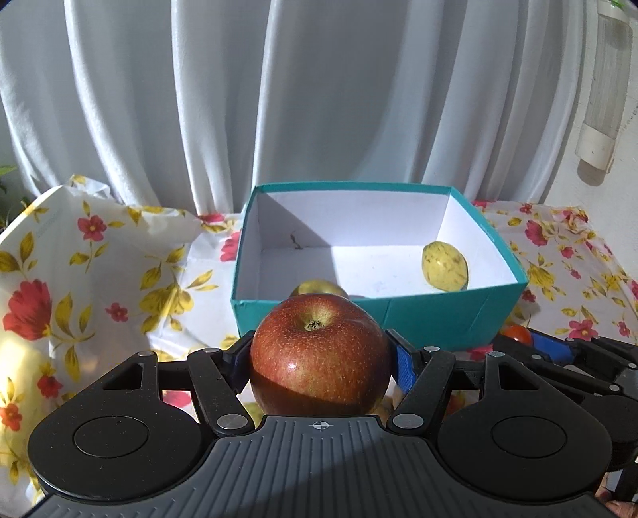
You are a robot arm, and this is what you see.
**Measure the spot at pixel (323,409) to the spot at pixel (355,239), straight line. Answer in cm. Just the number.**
37.3

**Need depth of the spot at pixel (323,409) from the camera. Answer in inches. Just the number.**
3.6

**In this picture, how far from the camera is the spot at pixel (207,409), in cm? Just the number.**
6.5

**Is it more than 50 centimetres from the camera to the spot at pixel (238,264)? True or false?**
False.

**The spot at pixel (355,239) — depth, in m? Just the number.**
0.451

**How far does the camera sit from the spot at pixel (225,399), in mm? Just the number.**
70

